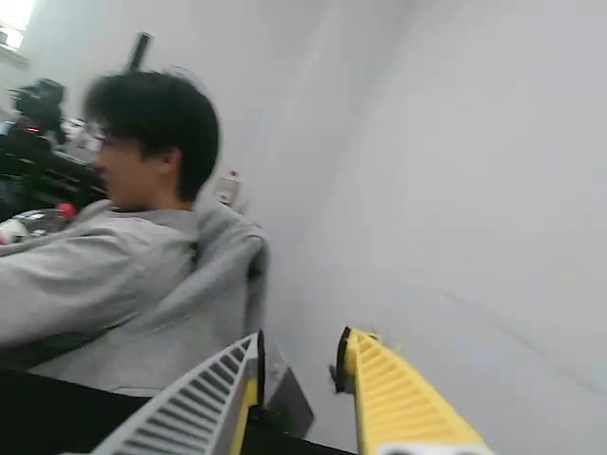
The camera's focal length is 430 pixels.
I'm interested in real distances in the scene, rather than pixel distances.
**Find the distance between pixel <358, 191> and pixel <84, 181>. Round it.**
Roughly 0.78 m

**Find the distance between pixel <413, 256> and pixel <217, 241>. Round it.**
Roughly 0.55 m

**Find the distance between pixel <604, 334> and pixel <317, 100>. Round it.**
Roughly 1.29 m

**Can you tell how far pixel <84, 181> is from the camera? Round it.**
Roughly 1.06 m

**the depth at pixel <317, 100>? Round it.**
Roughly 1.69 m

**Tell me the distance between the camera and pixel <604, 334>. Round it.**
Roughly 0.64 m

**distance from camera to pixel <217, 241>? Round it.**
Roughly 0.71 m

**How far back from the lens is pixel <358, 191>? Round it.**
Roughly 1.37 m

